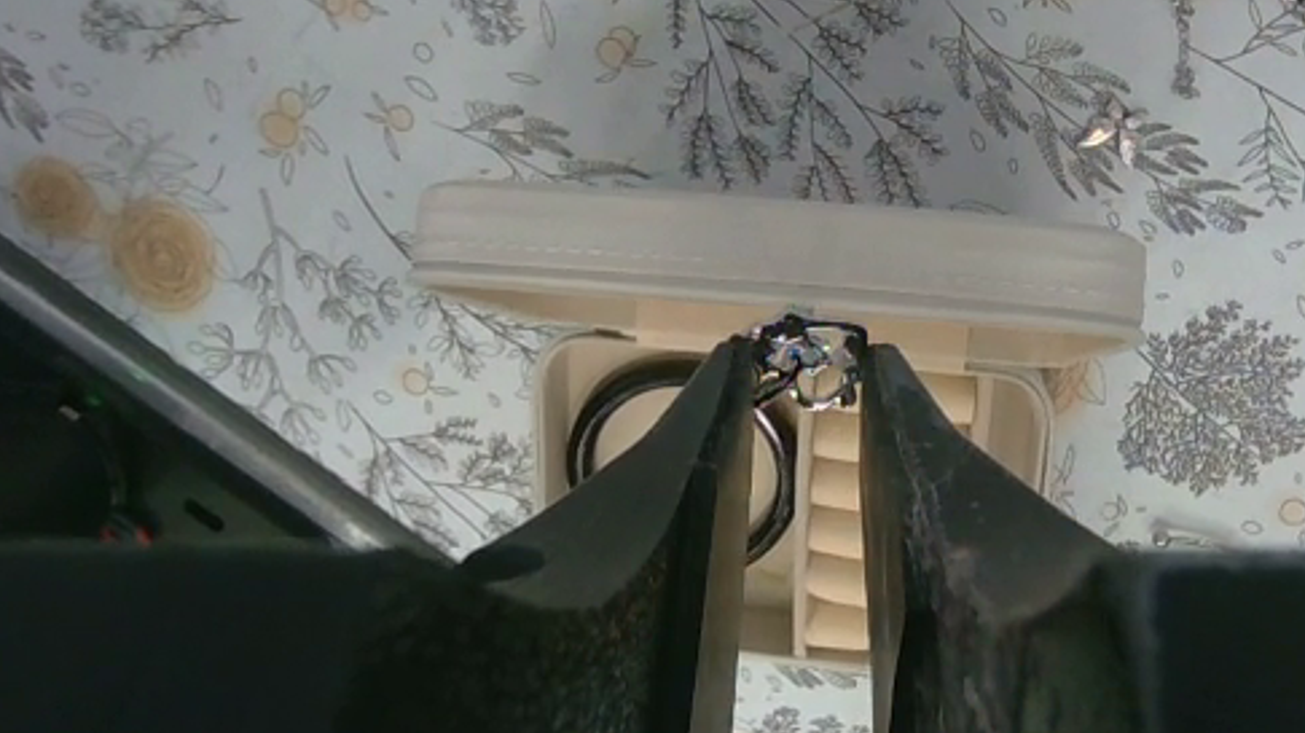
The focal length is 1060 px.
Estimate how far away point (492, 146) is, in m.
0.332
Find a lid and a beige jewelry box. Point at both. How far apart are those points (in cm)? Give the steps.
Lid: at (686, 269), depth ≈ 20.7 cm
Beige jewelry box: at (992, 302), depth ≈ 20.4 cm
Gap in the image plane ≈ 6.0 cm
Depth gap = 20.7 - 20.4 = 0.3 cm
Total distance = √(gap in the image plane² + depth gap²) = √(6.0² + 0.3²) = 6.0 cm
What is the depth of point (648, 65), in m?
0.321
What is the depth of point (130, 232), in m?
0.352
